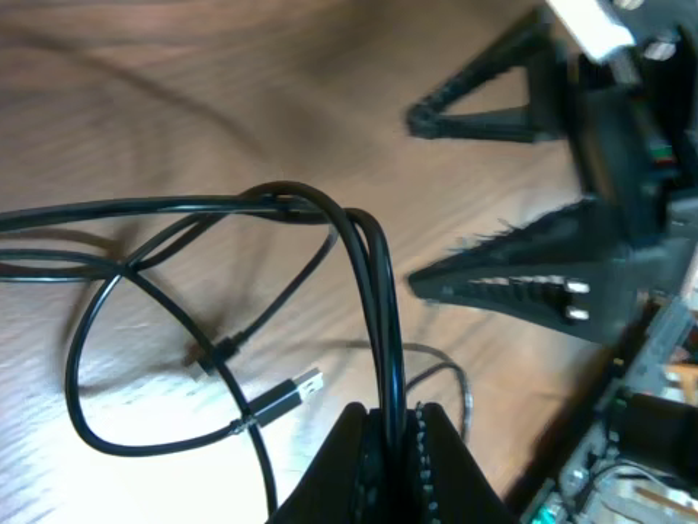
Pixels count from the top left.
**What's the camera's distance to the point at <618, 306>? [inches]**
Approximately 5.5 inches.

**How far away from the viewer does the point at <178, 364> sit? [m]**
Approximately 0.239 meters.

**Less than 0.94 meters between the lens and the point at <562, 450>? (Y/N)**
Y.

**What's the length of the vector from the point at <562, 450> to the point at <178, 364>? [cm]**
Approximately 33.1 centimeters.

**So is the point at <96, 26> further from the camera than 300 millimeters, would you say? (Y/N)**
N.

